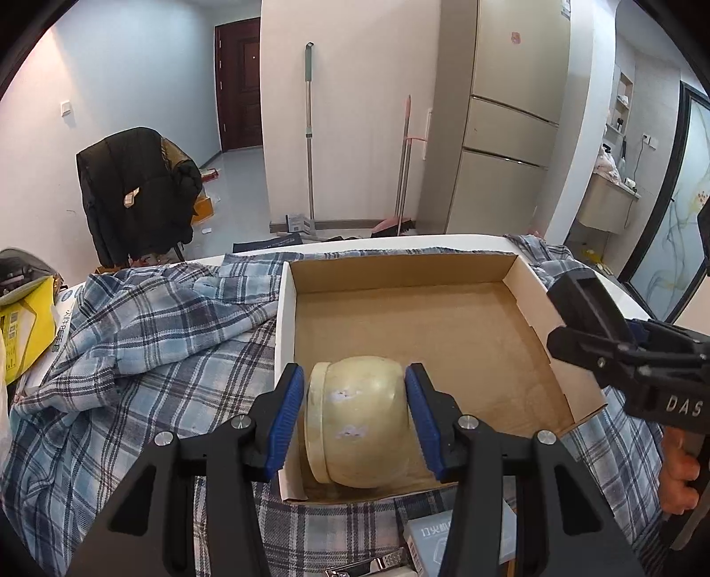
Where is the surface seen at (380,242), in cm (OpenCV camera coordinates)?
(3.3, -7.3, 34.1)

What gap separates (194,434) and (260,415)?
0.408 ft

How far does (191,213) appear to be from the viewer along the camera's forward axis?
1.19m

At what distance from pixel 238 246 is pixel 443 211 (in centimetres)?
120.1

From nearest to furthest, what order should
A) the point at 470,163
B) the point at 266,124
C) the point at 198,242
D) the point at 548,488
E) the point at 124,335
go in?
the point at 548,488 < the point at 124,335 < the point at 470,163 < the point at 266,124 < the point at 198,242

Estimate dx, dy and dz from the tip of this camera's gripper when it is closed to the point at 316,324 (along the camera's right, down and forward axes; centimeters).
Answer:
(-3.3, -1.4, 9.9)

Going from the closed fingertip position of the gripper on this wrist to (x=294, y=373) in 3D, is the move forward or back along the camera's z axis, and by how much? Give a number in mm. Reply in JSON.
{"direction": "back", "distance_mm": 22}

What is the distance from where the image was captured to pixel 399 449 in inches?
4.20

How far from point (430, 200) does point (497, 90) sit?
2.496ft

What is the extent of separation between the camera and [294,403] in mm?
98

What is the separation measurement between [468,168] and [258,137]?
351.2cm

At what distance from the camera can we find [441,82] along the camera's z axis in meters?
1.03

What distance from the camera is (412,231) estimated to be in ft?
5.55

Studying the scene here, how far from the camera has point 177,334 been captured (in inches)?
8.00

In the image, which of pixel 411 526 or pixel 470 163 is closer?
pixel 411 526

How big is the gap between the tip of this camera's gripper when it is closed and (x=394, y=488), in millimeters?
85

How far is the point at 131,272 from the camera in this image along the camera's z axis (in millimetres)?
263

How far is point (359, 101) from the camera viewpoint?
46.23 inches

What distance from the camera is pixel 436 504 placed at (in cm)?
13.3

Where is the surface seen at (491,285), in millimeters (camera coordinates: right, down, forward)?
(151, -16, 275)

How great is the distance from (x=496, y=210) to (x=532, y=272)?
46.62 inches

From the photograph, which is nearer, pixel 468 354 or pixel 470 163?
pixel 468 354

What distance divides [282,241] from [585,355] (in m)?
1.66

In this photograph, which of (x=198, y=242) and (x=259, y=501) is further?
(x=198, y=242)

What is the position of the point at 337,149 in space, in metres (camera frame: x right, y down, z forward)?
(-0.096, -0.839, 1.359)

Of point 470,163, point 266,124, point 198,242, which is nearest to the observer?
point 470,163

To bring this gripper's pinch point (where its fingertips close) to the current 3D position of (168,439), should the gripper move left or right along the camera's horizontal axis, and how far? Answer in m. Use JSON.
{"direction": "left", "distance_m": 0.057}
